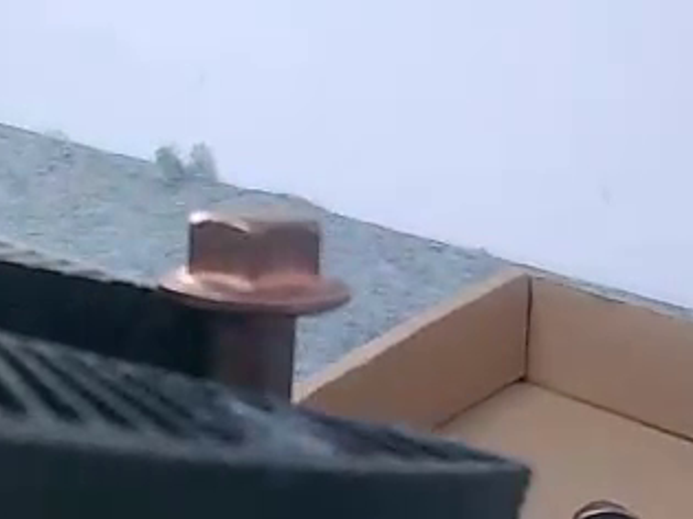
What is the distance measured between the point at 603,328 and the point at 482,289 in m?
0.042

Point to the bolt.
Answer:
(251, 258)

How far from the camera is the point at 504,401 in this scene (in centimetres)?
33.1

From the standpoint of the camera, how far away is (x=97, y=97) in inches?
21.99

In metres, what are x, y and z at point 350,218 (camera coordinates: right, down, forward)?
(0.002, -0.020, 0.493)

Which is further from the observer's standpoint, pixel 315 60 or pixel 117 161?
pixel 117 161

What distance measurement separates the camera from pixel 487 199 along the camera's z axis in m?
0.458

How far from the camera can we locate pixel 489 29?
1.427ft

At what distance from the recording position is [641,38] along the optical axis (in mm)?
405

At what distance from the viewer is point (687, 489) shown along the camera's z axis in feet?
0.957

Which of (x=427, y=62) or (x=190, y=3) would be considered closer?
(x=427, y=62)

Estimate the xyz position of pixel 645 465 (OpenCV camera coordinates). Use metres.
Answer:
(0.091, 0.062, 0.301)

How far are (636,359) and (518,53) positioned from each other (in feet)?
0.543

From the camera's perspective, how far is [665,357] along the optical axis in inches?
12.33

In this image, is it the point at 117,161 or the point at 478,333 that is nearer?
the point at 478,333

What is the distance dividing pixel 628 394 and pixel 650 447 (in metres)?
0.019

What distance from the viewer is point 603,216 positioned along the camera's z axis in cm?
43.3

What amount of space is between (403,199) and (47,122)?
23.5cm
